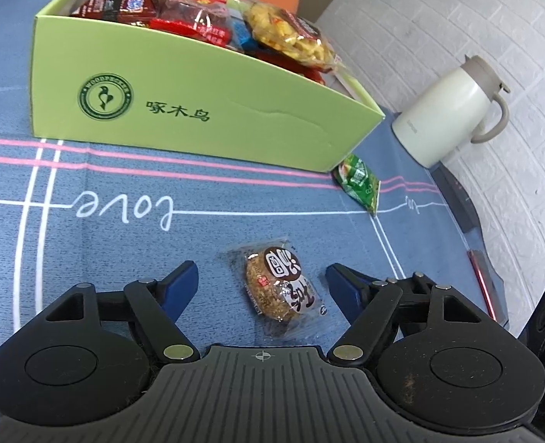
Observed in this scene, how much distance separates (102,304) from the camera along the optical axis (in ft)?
0.277

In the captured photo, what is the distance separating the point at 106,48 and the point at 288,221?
0.182 m

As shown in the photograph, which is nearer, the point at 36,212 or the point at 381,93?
the point at 36,212

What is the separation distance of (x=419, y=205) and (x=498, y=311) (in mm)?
273

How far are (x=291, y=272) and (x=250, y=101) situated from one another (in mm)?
116

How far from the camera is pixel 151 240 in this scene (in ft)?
0.527

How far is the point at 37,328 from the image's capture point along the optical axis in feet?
0.188

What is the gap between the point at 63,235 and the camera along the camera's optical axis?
0.422ft

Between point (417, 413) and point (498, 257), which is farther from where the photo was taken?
point (498, 257)

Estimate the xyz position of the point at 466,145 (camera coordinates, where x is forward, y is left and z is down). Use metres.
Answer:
(0.529, -0.442, -0.164)

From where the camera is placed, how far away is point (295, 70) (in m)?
0.228

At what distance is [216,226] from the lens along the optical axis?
193mm

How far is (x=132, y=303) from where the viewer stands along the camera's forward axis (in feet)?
0.269

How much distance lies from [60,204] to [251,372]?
0.148 m

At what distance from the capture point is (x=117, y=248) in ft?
0.477

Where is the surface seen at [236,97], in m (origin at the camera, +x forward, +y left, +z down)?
(0.178, 0.024, -0.083)

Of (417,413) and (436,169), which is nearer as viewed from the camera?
(417,413)
